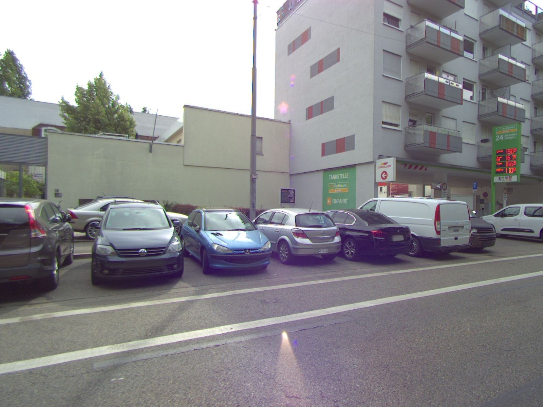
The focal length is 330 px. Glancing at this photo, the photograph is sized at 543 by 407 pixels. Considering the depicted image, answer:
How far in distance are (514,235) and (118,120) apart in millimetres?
31886

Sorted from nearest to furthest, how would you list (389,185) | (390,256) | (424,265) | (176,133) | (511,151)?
(424,265) → (390,256) → (511,151) → (176,133) → (389,185)

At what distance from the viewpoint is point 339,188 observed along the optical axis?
2084 centimetres

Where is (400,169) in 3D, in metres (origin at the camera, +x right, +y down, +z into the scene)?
(9.12, -2.33, 23.19)

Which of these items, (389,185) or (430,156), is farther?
(389,185)

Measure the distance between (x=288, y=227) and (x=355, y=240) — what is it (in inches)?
83.2

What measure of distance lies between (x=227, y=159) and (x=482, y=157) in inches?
719

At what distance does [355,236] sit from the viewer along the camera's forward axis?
9611 mm

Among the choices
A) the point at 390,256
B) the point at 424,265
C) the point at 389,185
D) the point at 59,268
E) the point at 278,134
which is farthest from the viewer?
the point at 389,185

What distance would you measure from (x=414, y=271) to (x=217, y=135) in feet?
61.0

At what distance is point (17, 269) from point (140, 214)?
3899 mm

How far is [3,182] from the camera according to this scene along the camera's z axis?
23.9 meters

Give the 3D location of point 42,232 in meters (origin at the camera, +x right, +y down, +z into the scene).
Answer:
(-4.00, 0.49, 6.10)

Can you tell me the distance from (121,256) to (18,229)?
5.20ft

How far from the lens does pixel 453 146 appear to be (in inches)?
768

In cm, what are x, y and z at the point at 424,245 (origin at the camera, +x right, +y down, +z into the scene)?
(483, 126, 1030)

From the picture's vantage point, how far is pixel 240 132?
2475 cm

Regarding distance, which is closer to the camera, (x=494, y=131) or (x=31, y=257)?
(x=31, y=257)

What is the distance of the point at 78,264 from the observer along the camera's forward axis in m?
8.66

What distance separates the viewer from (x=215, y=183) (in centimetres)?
2392

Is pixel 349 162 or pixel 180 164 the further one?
pixel 180 164

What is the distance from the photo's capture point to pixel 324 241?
897 centimetres

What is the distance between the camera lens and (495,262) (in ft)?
30.5
